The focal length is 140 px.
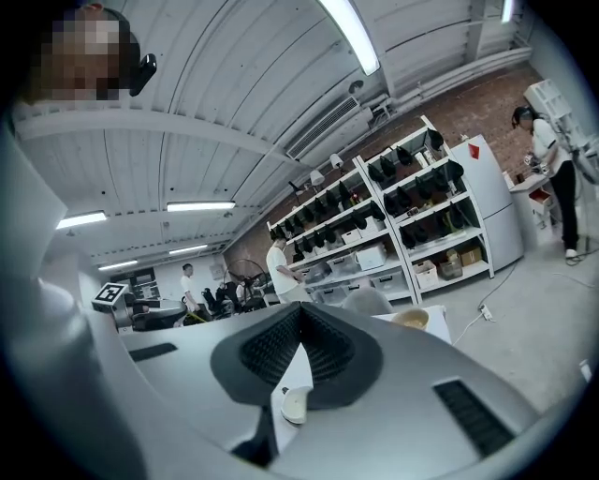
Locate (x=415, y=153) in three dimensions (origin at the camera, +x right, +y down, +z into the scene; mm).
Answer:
(1650, -1173, 1569)

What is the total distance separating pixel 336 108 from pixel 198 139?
1889mm

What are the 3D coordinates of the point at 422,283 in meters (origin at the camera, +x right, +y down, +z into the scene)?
(1.459, 0.598, 1.354)

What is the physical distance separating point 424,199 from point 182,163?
3299 mm

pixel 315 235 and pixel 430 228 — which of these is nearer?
pixel 430 228

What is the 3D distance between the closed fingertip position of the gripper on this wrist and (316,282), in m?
2.410

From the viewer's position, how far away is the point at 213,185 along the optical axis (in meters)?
2.471

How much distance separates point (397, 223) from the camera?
1.509 meters

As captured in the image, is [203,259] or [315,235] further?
[203,259]

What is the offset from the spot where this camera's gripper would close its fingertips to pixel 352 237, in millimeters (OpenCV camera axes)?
(700, -3, 1766)

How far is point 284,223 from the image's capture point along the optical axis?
8.414ft

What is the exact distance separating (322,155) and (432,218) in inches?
78.44

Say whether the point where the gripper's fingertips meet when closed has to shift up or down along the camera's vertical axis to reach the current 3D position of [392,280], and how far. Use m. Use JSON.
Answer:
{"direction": "down", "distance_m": 0.567}

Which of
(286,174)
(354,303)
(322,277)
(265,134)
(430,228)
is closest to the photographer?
(354,303)

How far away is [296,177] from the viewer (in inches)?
131.43

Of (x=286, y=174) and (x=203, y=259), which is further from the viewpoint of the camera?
(x=203, y=259)

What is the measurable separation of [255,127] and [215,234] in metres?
4.392

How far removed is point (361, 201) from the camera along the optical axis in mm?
1934

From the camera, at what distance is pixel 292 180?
334.6 centimetres

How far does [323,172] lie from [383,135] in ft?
4.270

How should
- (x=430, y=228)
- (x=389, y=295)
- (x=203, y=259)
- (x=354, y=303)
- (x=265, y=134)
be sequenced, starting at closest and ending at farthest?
(x=354, y=303) → (x=430, y=228) → (x=389, y=295) → (x=265, y=134) → (x=203, y=259)

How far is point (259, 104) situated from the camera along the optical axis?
1350 millimetres

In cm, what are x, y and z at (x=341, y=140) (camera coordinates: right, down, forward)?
(65.4, -155.3, 205.8)

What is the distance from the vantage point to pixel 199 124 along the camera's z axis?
117.2cm

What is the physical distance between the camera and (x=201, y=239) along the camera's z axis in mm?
4524

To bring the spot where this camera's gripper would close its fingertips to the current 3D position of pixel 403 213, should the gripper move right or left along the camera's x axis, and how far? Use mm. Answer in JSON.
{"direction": "right", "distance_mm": 1280}

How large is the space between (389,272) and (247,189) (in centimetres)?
326.5
